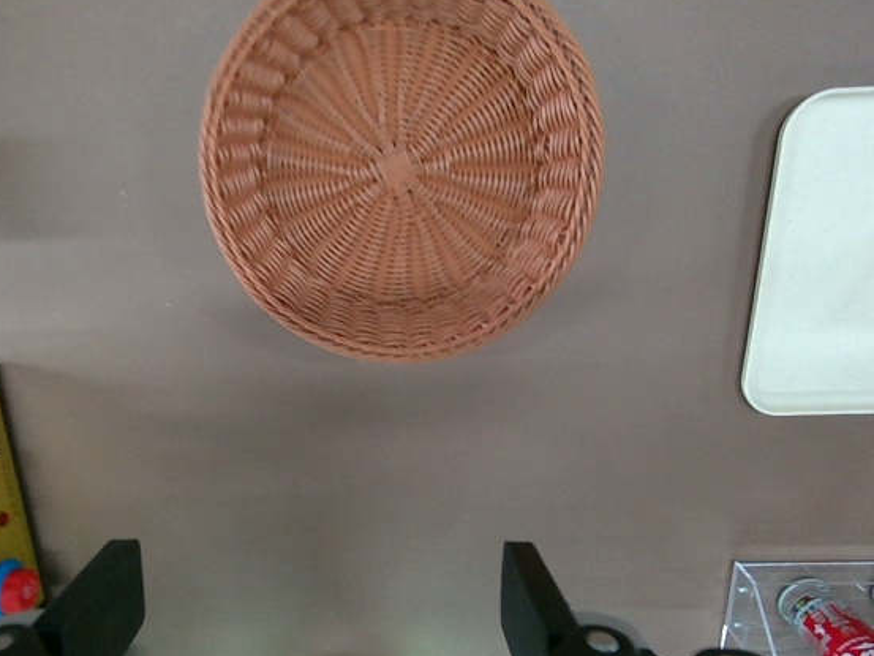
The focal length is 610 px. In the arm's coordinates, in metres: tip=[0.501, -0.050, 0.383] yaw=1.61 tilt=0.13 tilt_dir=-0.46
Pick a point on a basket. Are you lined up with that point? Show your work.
Basket: pixel (400, 158)
Spot straight below the gripper: (381, 297)
Gap right in the picture ≈ 0.016 m
Gap up in the picture ≈ 0.111 m
Picture right, in the arm's axes = (cos(yaw), sin(yaw)) = (cos(1.61), sin(1.61)) = (-0.039, 0.999)
Picture up, in the arm's axes = (-sin(yaw), cos(yaw)) = (-0.999, -0.039)
Move = gap right * picture right + gap up * picture up = 0.016 * (-0.039, 0.999) + 0.111 * (-0.999, -0.039) = (-0.112, 0.012) m
Goal = tip + move = (0.501, -0.050) + (-0.112, 0.012) = (0.389, -0.038) m
Distance to move = sqrt((-0.112)^2 + 0.012^2) = 0.113 m
Lined up (within 0.02 m)? 0.113 >= 0.02, so no
